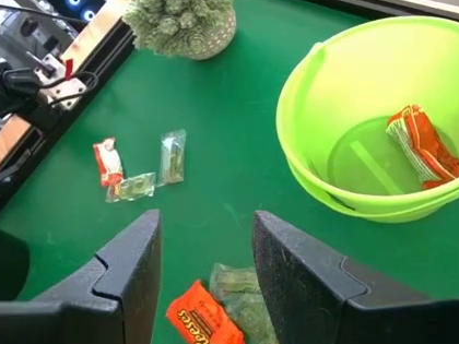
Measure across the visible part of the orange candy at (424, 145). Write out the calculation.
Physical size ≈ 3.4 cm
Edge pixels: (407, 157), (440, 136)
Size in the image = √((440 - 407)² + (157 - 136)²) = 39 px
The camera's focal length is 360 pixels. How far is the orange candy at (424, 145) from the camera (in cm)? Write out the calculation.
Distance = focal length × physical size / size in the image = 360 × 3.4 / 39 = 31.4 cm
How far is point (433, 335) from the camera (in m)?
0.041
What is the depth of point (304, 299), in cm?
7.2
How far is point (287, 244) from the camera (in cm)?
8.1
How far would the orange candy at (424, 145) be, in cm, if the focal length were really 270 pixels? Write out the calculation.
Distance = focal length × physical size / size in the image = 270 × 3.4 / 39 = 23.5 cm
